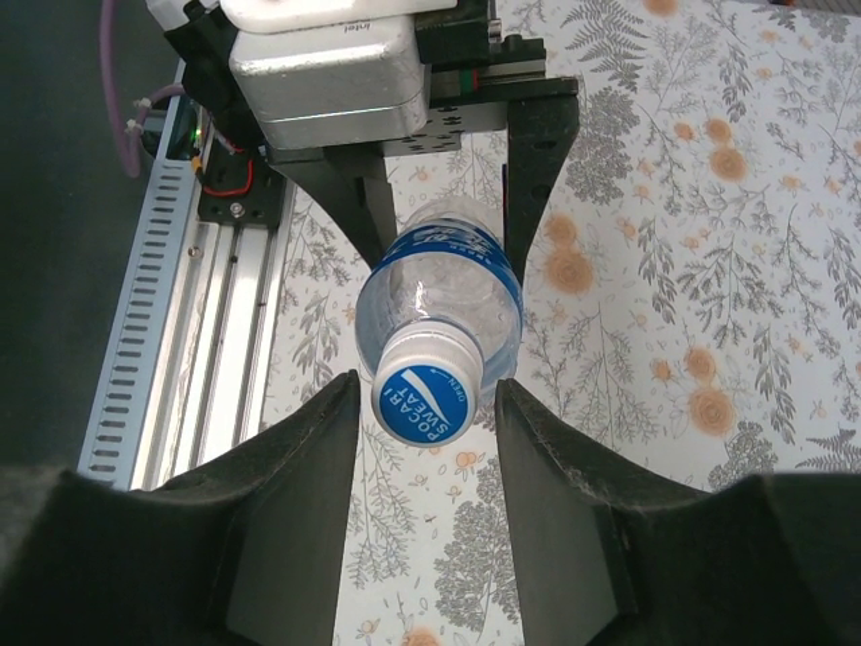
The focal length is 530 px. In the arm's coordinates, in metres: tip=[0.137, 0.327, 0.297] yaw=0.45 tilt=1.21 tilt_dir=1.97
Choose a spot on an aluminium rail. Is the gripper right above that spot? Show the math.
Aluminium rail: at (175, 338)
Where the gripper would land: (426, 388)
Offset right in the image ~ -0.178 m
Offset up in the image ~ 0.098 m
Image right, in the arm's axes = (cos(yaw), sin(yaw)) = (cos(0.45), sin(0.45)) = (0.900, 0.435)
Image up, in the arm's axes = (-sin(yaw), cos(yaw)) = (-0.435, 0.900)
Move = offset right * image right + offset up * image up = -0.178 * (0.900, 0.435) + 0.098 * (-0.435, 0.900) = (-0.203, 0.011) m
New position = tip + move = (0.137, 0.327) + (-0.203, 0.011) = (-0.066, 0.338) m
Distance to move = sqrt((-0.203)**2 + 0.011**2) = 0.203 m
Lined up (within 0.02 m)? 0.203 >= 0.02, so no
